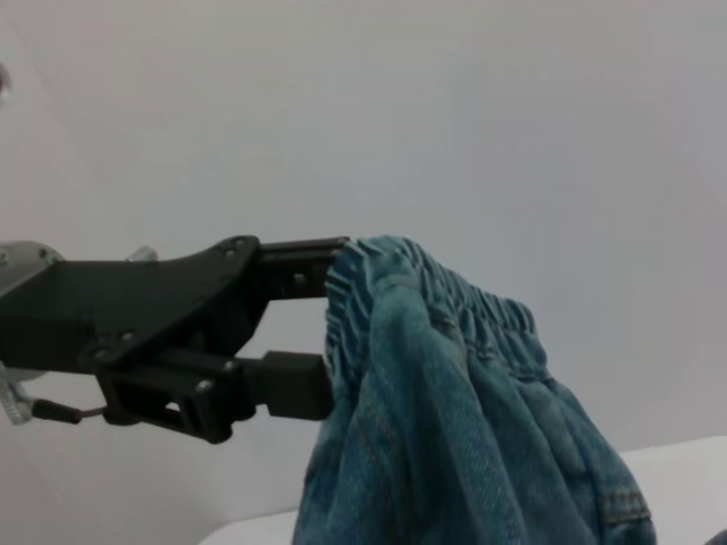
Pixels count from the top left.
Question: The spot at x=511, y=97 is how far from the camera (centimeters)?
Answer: 46.5 cm

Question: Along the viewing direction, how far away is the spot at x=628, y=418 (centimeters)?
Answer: 51.5 cm

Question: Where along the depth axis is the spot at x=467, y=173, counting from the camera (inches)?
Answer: 19.7 in

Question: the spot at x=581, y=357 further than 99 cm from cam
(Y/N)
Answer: N

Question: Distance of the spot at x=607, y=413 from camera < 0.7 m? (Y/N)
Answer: Y

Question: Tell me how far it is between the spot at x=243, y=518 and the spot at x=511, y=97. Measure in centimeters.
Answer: 60.0 cm

